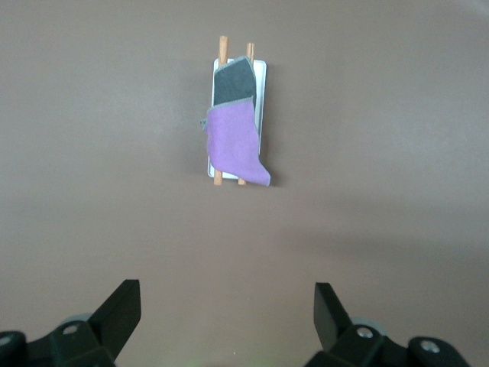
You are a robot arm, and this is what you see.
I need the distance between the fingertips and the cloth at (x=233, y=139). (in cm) 36.1
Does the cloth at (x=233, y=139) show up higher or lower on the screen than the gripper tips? higher
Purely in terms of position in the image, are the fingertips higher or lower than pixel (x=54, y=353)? higher
